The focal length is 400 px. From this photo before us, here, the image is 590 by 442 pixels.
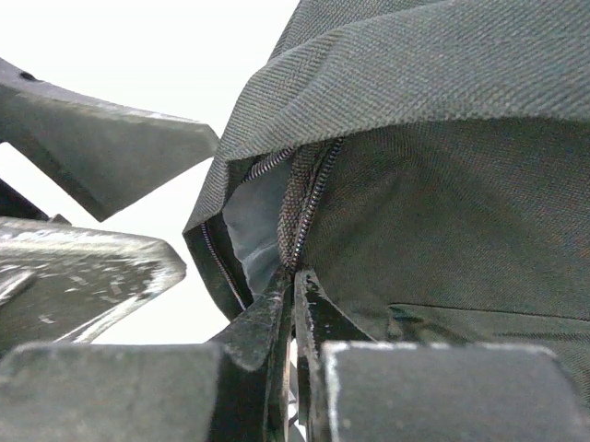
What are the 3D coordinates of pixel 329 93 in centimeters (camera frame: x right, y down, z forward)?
(0.8, -2.9, 9.0)

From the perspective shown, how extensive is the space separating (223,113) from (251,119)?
1.637 feet

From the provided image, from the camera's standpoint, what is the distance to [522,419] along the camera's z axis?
2.9cm

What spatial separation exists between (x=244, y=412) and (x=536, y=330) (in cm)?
21.4

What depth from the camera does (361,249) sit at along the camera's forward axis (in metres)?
0.20

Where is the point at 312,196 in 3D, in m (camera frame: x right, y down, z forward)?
(0.005, -0.008, 0.125)

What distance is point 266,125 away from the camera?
0.10 meters

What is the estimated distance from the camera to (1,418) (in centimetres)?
3.0

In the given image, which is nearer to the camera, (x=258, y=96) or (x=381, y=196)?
(x=258, y=96)

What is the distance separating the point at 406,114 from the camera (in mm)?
78

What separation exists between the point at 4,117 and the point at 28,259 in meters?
0.09

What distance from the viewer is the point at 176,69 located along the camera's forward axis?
53.1cm

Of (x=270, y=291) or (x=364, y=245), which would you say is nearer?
(x=270, y=291)

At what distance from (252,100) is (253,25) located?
20.06 inches

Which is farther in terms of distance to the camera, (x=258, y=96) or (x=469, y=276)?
(x=469, y=276)

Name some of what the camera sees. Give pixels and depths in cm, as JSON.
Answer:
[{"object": "bag", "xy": [501, 184], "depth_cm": 17.5}]

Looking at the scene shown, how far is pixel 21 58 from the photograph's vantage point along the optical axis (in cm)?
45.3

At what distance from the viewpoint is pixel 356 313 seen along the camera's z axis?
213mm
